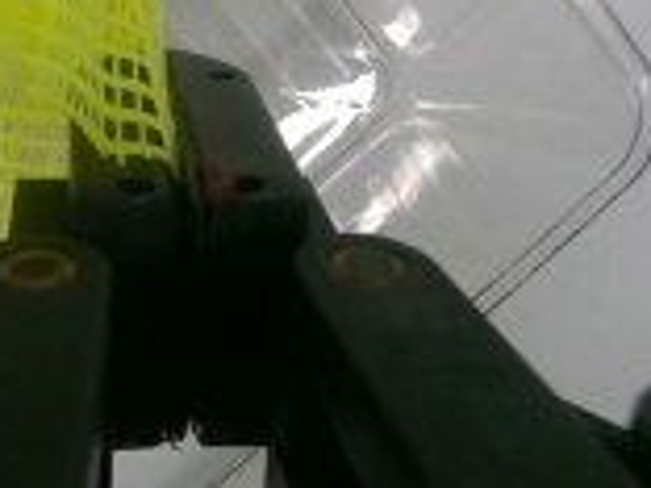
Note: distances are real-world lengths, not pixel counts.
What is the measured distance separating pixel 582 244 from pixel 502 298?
0.022 m

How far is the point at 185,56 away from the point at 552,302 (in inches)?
5.23

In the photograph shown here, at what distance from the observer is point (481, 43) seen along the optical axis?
0.675 ft

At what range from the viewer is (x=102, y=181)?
90mm

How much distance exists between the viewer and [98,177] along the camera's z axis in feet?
0.297

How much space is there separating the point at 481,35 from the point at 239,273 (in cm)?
13.4

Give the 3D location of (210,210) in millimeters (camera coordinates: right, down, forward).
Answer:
(-11, -3, 85)

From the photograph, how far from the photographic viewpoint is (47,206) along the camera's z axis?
9.3 cm

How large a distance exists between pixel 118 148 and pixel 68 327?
0.032m

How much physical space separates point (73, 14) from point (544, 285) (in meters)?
0.153

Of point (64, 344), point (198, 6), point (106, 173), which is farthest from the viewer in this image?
point (198, 6)

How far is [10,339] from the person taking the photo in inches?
2.66

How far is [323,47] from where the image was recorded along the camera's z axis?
193 mm

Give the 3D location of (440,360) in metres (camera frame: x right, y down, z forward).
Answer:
(0.008, 0.009, 0.072)

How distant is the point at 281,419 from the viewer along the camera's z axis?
0.089m

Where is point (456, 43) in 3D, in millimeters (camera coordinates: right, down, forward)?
(27, -43, 204)

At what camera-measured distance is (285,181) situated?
90 millimetres

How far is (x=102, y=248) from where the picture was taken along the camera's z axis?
86 millimetres

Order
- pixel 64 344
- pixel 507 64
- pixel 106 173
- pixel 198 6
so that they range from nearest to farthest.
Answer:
pixel 64 344 < pixel 106 173 < pixel 198 6 < pixel 507 64

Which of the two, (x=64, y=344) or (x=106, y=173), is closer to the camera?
(x=64, y=344)

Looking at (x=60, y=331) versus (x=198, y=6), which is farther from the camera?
(x=198, y=6)

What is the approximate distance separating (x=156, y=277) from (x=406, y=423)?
0.108ft
